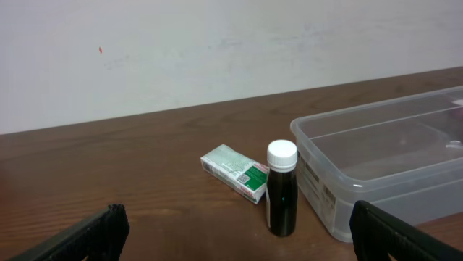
Q1. I'm about to grab the white plastic cap seen at <282, 151>. How wide is it, in cm? Format: JSON
A1. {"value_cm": 2.8}

Q2. Estimate how far from the lens the white plastic cap seen at <282, 151> is. Measure in cm. Format: JSON
A2. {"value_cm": 22.8}

